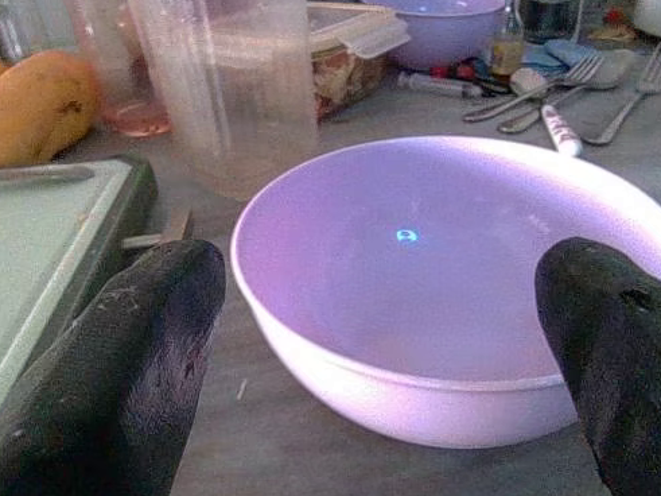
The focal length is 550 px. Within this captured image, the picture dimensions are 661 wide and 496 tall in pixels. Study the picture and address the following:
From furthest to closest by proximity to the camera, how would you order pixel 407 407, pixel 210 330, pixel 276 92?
pixel 276 92, pixel 407 407, pixel 210 330

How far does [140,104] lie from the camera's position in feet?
1.407

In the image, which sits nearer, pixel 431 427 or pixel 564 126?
pixel 431 427

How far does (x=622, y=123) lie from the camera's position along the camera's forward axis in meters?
0.388

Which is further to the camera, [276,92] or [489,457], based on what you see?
[276,92]

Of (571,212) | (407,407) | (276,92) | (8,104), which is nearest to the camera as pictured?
(407,407)

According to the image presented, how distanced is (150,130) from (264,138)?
150mm

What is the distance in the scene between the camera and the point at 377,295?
22.0cm

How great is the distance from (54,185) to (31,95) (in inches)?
3.81

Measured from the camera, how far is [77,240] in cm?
26.6

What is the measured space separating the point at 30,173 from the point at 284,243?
0.688ft

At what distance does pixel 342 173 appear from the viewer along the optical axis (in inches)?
8.86

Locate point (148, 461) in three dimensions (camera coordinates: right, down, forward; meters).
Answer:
(-0.023, 0.026, 0.069)

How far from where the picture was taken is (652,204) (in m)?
0.177

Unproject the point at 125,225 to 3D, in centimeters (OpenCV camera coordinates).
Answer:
(-10.7, -1.2, 28.7)

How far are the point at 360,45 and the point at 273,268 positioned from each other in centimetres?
24.3

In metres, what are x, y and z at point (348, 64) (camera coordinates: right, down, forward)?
(0.013, -0.136, 0.402)

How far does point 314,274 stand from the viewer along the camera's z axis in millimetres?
210

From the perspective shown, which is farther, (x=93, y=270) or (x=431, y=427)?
(x=93, y=270)

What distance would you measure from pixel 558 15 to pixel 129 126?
16.77 inches

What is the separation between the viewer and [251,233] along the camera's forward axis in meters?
0.187

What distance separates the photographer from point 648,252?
0.563 feet
